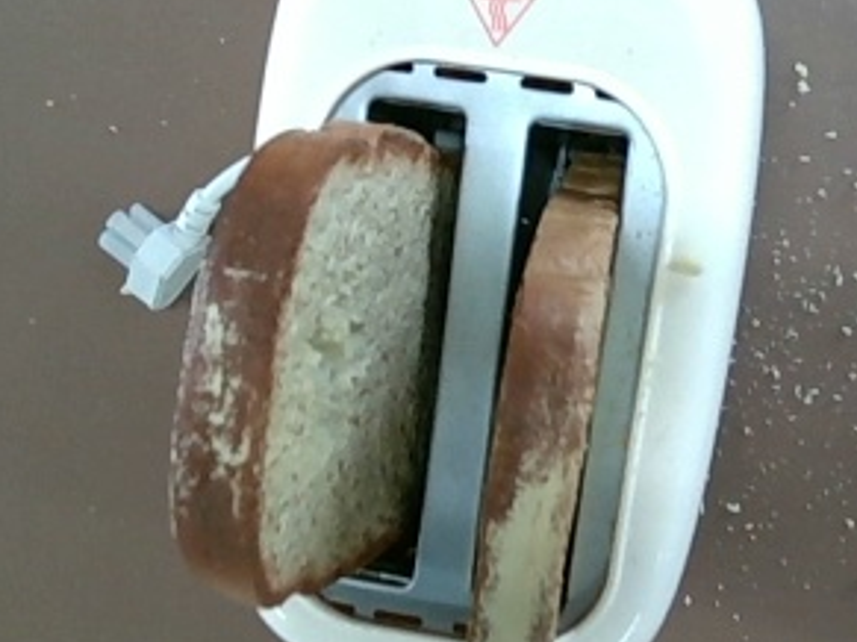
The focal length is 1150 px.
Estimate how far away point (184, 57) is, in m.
0.458
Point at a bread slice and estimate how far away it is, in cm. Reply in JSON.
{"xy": [307, 354], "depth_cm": 23.5}
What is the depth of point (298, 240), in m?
0.221
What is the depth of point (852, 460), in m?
0.450
